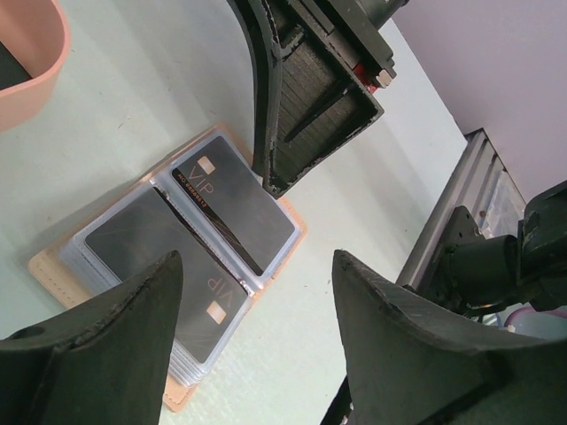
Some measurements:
| farther from camera (the point at (333, 201) vs the point at (431, 214)) | The point at (431, 214). |
| nearer the camera, the point at (69, 112) or the point at (206, 75) | The point at (69, 112). |
| depth reading for the point at (424, 150) | 47 centimetres. |
